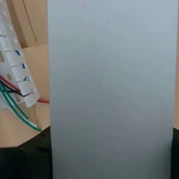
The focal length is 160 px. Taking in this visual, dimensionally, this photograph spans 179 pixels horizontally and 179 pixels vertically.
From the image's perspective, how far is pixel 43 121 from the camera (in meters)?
0.20

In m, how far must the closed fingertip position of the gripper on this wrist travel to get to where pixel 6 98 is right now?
0.13

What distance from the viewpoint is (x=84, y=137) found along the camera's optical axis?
0.205 ft

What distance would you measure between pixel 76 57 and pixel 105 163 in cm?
4.3

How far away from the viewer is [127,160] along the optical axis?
0.06 meters

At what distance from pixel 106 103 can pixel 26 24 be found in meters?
0.17

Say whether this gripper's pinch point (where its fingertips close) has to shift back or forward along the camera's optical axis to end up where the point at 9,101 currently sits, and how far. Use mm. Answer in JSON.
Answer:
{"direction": "forward", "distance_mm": 80}

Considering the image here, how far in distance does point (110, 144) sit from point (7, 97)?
0.16 metres

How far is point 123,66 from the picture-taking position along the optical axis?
0.06 meters

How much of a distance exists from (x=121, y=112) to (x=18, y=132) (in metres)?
0.18

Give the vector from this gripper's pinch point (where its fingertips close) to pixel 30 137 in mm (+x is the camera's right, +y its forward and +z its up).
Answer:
(-86, 94, -41)

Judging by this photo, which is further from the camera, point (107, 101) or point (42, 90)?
point (42, 90)

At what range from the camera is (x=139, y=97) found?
2.41 inches

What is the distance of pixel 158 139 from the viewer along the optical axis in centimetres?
6.4

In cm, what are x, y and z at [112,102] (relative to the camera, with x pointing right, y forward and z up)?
(0.9, 6.1, -0.5)

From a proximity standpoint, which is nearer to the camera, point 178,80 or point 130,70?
point 130,70

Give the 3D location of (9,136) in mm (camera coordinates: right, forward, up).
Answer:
(-99, 200, -59)

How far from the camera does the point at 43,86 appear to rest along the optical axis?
0.637ft

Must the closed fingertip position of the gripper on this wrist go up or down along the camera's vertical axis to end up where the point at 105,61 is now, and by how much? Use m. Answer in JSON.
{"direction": "up", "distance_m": 0.029}

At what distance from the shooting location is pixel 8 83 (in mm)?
187

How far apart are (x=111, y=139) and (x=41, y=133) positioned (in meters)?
0.03

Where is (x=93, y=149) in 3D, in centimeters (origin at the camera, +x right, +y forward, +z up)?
(0.1, 6.3, -2.4)

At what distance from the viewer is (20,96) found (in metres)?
0.19

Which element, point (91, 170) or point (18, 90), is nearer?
point (91, 170)

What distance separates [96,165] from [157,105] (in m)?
0.03
